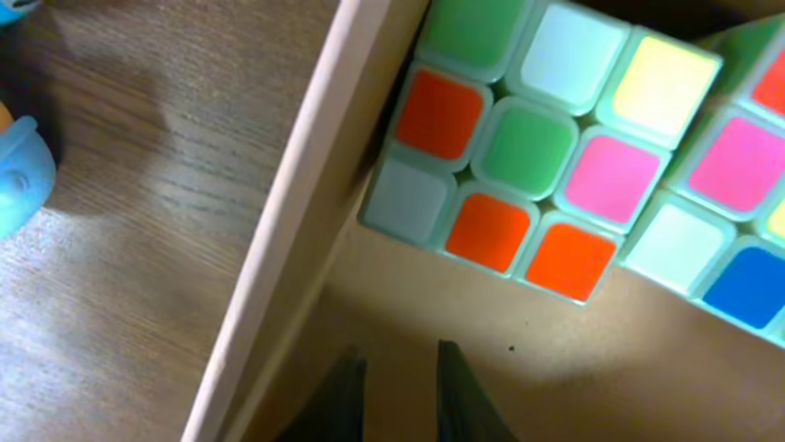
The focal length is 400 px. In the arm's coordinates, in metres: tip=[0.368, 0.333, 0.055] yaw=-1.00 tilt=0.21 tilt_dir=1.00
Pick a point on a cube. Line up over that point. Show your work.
Cube: pixel (530, 134)
Where the gripper would land: (403, 274)
Error right in the image ≈ 0.029 m
Error up in the image ≈ 0.054 m
Image right, in the arm's axes = (cos(yaw), sin(yaw)) = (cos(-1.00), sin(-1.00)) = (0.540, -0.841)
Image up, in the arm's axes = (-sin(yaw), cos(yaw)) = (0.841, 0.540)
Move = error right * image right + error up * image up = 0.029 * (0.540, -0.841) + 0.054 * (0.841, 0.540) = (0.061, 0.005) m
Goal = tip + move = (0.368, 0.333) + (0.061, 0.005) = (0.429, 0.338) m
Distance to move = sqrt(0.061^2 + 0.005^2) = 0.061 m
Lined up before the move (within 0.02 m)? 0.061 >= 0.02, so no
